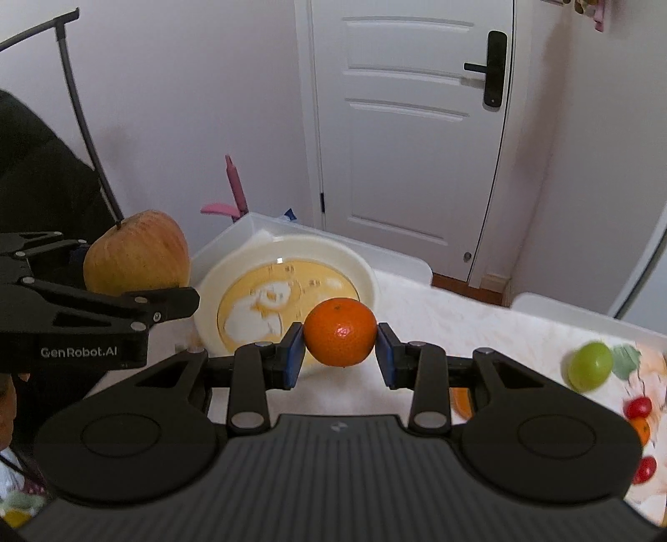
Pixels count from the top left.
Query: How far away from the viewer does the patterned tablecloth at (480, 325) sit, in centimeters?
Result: Depth: 31.4 cm.
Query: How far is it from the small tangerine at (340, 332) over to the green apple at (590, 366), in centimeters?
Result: About 27.2 cm, straight-line.
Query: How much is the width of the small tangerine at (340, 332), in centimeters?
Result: Close to 3.2 cm.
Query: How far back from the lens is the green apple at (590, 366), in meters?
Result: Around 0.214 m.
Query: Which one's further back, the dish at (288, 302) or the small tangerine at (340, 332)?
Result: It would be the dish.
